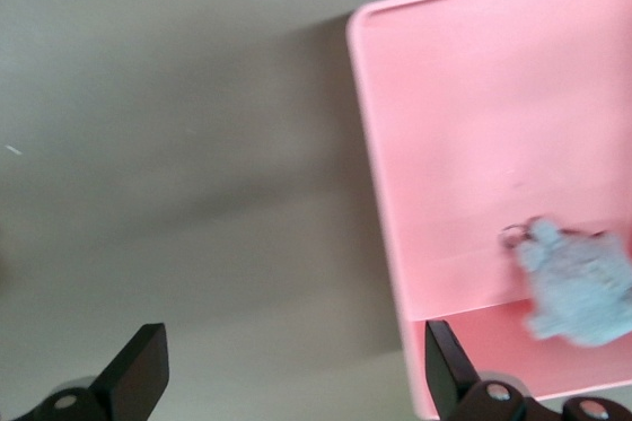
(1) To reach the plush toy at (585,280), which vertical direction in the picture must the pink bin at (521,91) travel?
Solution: down
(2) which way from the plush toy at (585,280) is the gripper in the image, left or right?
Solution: left
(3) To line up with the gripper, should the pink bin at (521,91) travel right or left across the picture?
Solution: left
